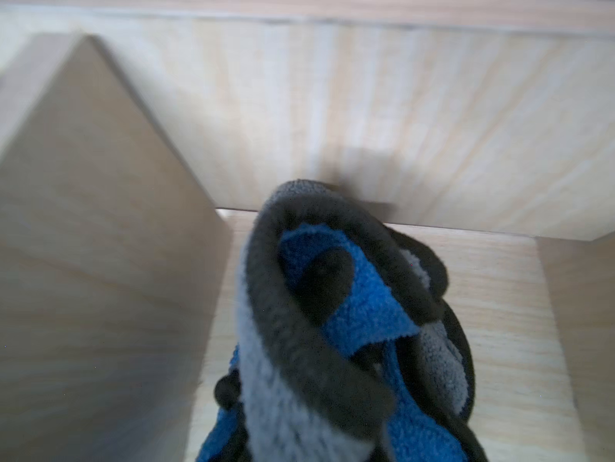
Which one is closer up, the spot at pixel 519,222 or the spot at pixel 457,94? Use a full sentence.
From the camera's viewpoint, the closer of the spot at pixel 519,222 and the spot at pixel 457,94 is the spot at pixel 457,94.
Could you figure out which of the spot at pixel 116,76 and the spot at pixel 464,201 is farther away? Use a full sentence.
Comparing the spot at pixel 464,201 and the spot at pixel 116,76, the more distant object is the spot at pixel 464,201.
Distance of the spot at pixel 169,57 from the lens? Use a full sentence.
The camera sees the spot at pixel 169,57 at a depth of 6 centimeters.
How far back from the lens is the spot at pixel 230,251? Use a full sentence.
The spot at pixel 230,251 sits 16 centimeters from the camera.
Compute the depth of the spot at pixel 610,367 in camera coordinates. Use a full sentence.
The z-distance from the camera to the spot at pixel 610,367 is 11 centimeters.
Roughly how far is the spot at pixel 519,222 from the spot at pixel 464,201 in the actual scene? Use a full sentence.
In the real scene, the spot at pixel 519,222 and the spot at pixel 464,201 are separated by 3 centimeters, point to point.
